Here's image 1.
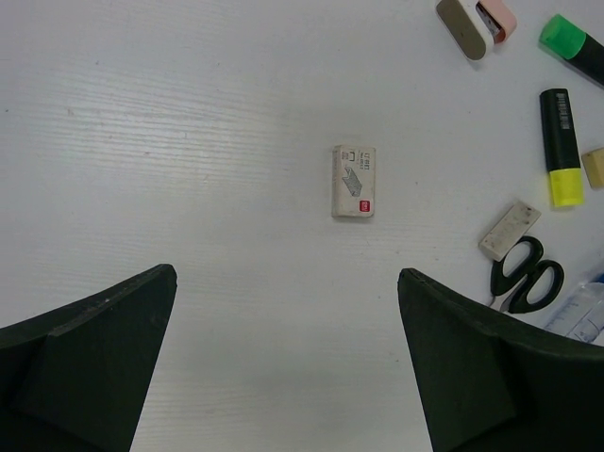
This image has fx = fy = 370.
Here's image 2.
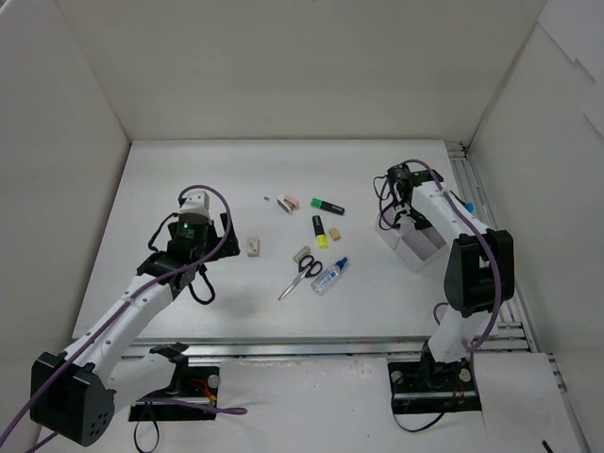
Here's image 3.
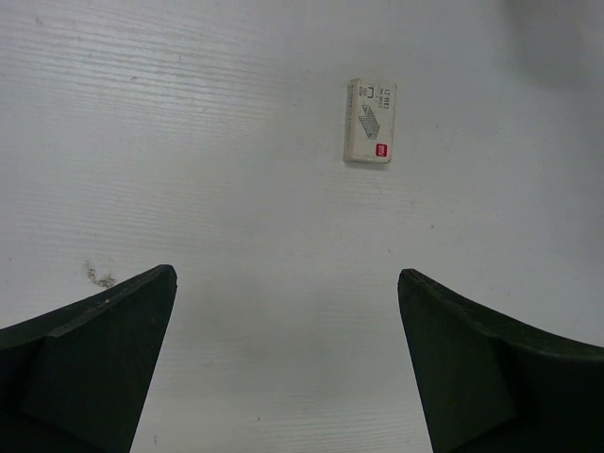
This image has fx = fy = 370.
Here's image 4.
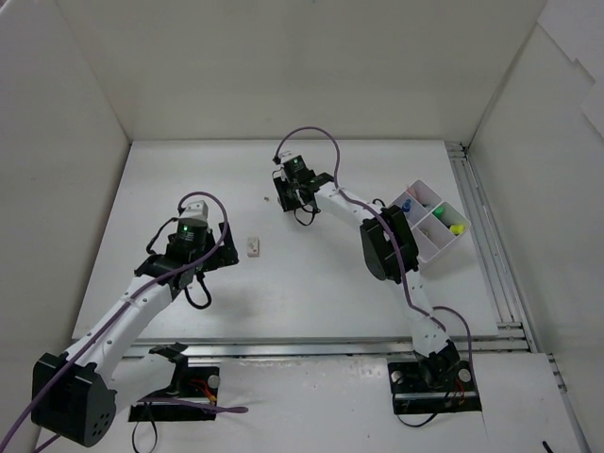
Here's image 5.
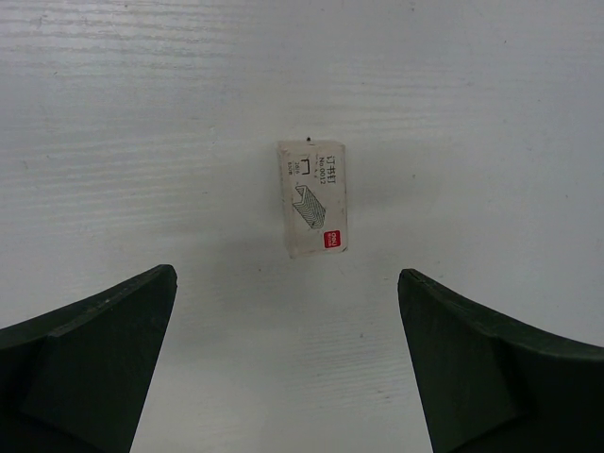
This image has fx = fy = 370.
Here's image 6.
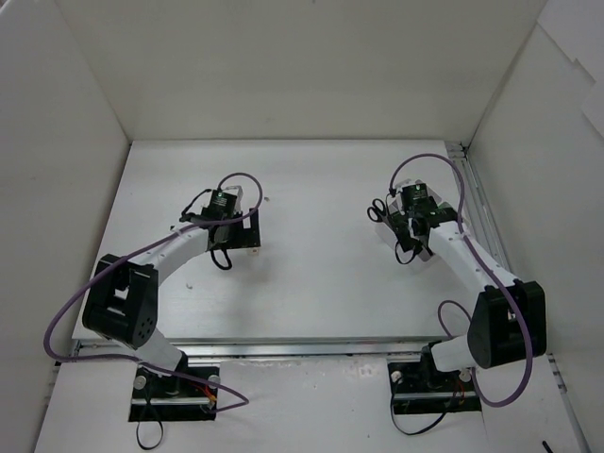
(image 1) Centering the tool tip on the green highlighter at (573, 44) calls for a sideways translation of 24.5 centimeters right.
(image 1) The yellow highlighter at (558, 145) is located 30.1 centimeters from the end effector's fingertips.
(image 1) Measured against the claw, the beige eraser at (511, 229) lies right.
